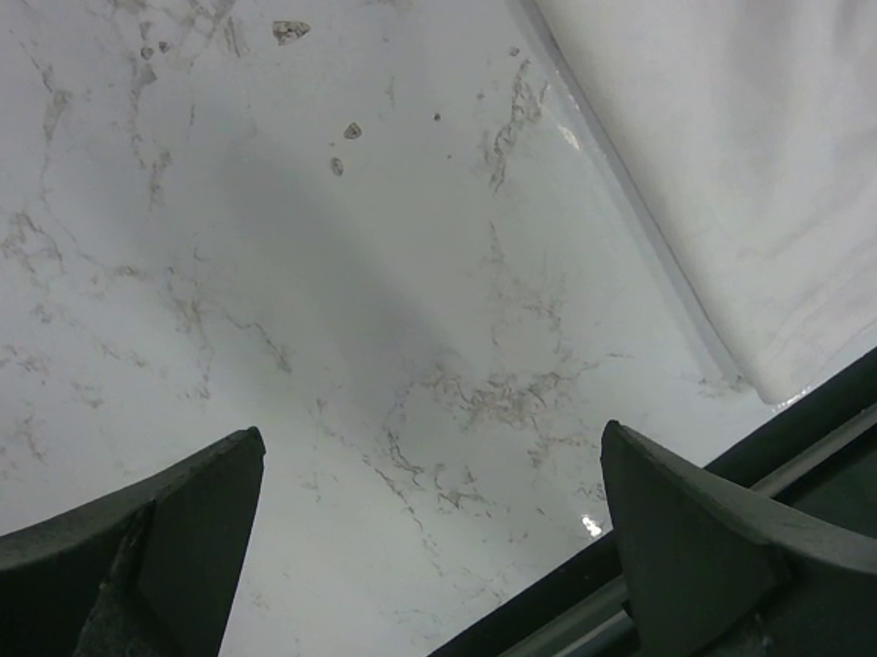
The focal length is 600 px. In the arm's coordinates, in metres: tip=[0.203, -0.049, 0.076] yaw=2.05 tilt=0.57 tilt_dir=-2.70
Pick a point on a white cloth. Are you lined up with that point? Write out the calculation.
White cloth: pixel (755, 117)
Where the gripper would land: (426, 358)
Gap right in the picture ≈ 0.110 m
Gap up in the picture ≈ 0.081 m
Picture right, in the arm's axes = (cos(yaw), sin(yaw)) = (cos(2.05), sin(2.05)) = (-0.461, 0.887)
Picture up, in the arm's axes = (-sin(yaw), cos(yaw)) = (-0.887, -0.461)
Move = gap right × picture right + gap up × picture up = 0.110 × (-0.461, 0.887) + 0.081 × (-0.887, -0.461) = (-0.123, 0.060) m
New position = tip + move = (0.203, -0.049) + (-0.123, 0.060) = (0.080, 0.011) m
Distance to move = √((-0.123)² + 0.060²) = 0.137 m
Lined up (within 0.02 m)? 0.137 ≥ 0.02, so no
